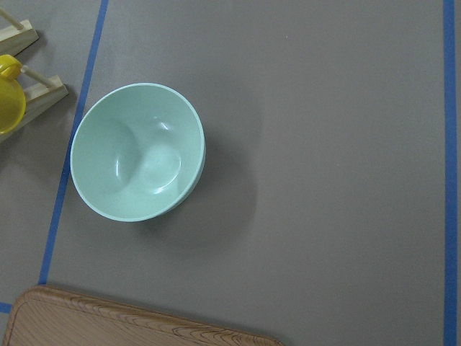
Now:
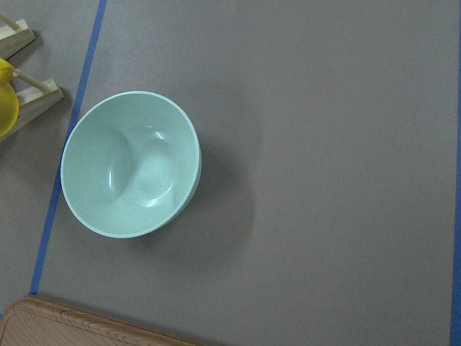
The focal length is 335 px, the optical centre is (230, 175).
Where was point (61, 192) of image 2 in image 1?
[69, 183]
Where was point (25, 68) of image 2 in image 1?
[31, 66]
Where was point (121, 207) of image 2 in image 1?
[128, 195]
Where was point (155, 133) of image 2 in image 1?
[161, 124]
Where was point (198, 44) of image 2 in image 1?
[198, 40]
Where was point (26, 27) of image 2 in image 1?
[30, 26]
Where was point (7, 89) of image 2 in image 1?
[14, 85]
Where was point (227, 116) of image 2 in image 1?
[228, 107]
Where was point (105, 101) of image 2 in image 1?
[112, 93]
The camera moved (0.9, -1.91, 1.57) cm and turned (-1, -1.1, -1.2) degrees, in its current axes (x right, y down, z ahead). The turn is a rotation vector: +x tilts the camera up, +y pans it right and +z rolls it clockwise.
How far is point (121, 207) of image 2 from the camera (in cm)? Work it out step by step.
Match in image 1: (128, 195)
Lens distortion: small
With the camera's turn undone = (128, 195) rotated by (1, 1.1, 1.2) degrees = (135, 187)
Shift in y = 187 - 207 = -20 px
Pixels from centre = 187 - 175 = 12 px
Depth = (focal length * move down - pixels from centre * move ahead) / shift = (335 * (-1.91) - 12 * 1.57) / (-20) = (-639.85 - 18.84) / (-20) = -658.69 / (-20) = 32.9 cm
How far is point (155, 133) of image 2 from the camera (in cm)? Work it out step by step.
Match in image 1: (161, 124)
Lens distortion: small
With the camera's turn undone = (161, 124) rotated by (1, 1.1, 1.2) degrees = (169, 117)
Shift in y = 117 - 133 = -16 px
Pixels from centre = 117 - 175 = -58 px
Depth = (focal length * move down - pixels from centre * move ahead) / shift = (335 * (-1.91) - (-58) * 1.57) / (-16) = (-639.85 - (-91.06)) / (-16) = -548.79 / (-16) = 34.3 cm
